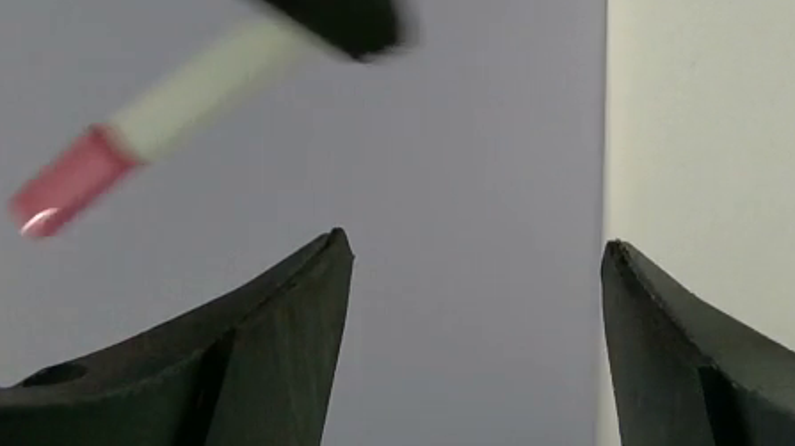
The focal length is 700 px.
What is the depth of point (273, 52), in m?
0.147
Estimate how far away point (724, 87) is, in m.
0.558
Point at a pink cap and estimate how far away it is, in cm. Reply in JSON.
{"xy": [96, 164], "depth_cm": 15.3}
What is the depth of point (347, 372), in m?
0.682
